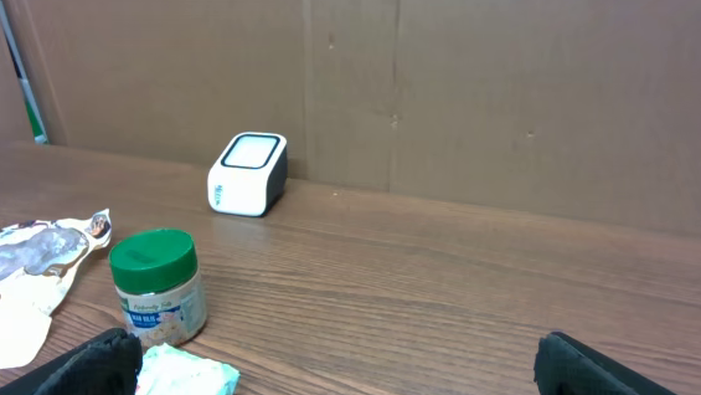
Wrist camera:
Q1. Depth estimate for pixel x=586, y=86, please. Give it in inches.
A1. 20.1 inches

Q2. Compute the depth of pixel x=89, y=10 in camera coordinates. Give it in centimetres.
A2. 75.9 centimetres

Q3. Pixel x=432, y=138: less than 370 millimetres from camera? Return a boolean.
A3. false

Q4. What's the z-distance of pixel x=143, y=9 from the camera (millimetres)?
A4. 708 millimetres

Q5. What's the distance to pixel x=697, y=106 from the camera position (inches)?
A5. 18.8 inches

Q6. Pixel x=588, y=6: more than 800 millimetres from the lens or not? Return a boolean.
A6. false

